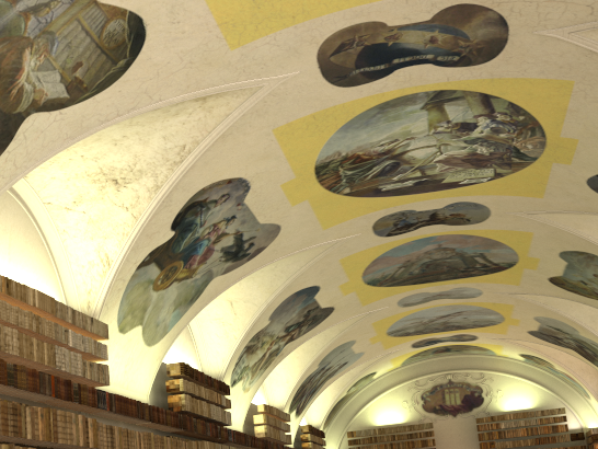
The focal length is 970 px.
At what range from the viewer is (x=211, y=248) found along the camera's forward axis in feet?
54.8

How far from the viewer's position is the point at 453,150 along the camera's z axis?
16441 mm

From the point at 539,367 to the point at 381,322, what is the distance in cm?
1135

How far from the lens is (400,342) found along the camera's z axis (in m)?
33.7

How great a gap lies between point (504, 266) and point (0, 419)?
1614 cm

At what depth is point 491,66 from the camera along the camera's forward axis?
13.4m

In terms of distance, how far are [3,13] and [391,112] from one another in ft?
22.7

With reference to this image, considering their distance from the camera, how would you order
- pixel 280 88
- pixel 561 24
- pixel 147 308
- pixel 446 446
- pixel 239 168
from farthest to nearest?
pixel 446 446, pixel 147 308, pixel 239 168, pixel 280 88, pixel 561 24

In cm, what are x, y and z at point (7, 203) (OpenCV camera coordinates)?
(-392, -28, 1309)

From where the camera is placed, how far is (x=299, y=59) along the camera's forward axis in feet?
40.8

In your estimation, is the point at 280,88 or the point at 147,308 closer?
the point at 280,88

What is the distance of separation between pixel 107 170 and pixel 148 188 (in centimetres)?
66

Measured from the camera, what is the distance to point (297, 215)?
58.1ft

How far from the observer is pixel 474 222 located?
20.6m

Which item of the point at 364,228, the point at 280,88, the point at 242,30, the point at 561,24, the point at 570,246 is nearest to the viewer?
the point at 242,30

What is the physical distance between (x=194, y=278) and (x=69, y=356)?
15.4ft

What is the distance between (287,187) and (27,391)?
6.38 m

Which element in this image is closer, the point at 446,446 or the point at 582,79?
the point at 582,79

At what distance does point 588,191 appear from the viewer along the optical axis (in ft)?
57.7

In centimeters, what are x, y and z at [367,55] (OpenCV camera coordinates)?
(88, -216, 1277)

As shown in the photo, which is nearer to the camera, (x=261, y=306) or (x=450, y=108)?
(x=450, y=108)

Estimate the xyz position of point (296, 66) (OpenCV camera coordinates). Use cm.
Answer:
(-4, -199, 1256)

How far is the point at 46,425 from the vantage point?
11532mm
